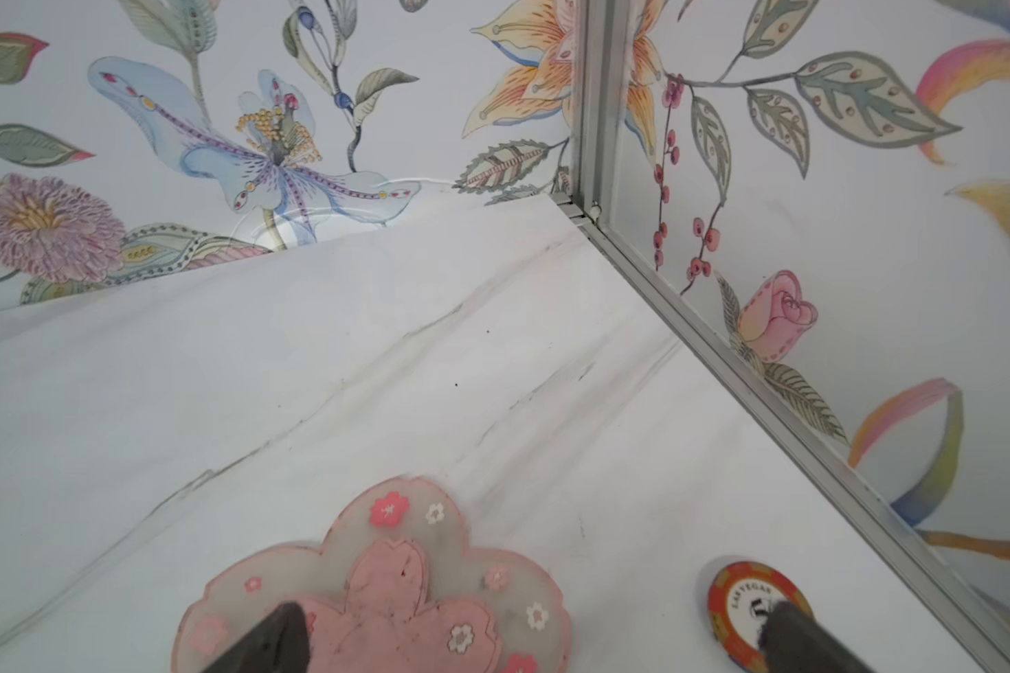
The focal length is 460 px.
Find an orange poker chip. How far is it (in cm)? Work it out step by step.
Position in the image: (741, 610)
Opposite edges: (725, 650), (779, 572)
Span in pixels = sqrt((779 - 725)^2 + (650 - 572)^2) = 95 px
Actual span ≈ 3.9 cm
Depth = focal length * actual span / span in pixels = 460 * 3.9 / 95 = 18.9 cm
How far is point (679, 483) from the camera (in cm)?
23.2
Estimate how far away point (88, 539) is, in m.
0.218
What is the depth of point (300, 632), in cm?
9.3
